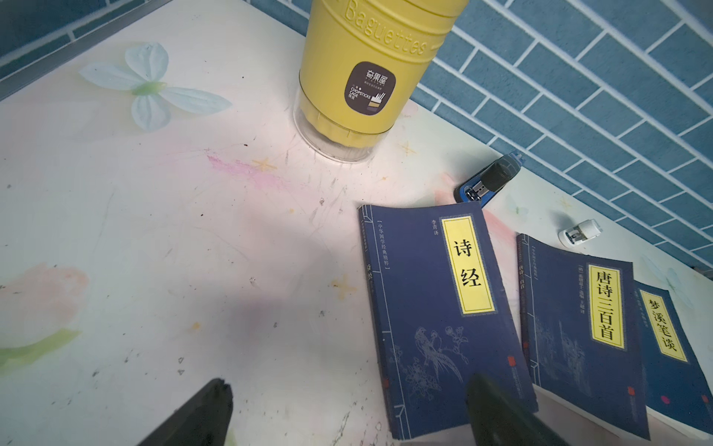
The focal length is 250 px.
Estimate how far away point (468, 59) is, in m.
0.373
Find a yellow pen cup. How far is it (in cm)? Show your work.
Position in the image: (367, 70)
Opposite edges: (309, 24), (414, 88)
Size in the image = sqrt((414 - 309)^2 + (88 - 24)^2) = 123 px
True size: about 10.0 cm
Depth = focal length * true size / size in the image = 250 * 10.0 / 123 = 20.3 cm
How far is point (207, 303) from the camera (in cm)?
17.7
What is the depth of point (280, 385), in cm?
17.1
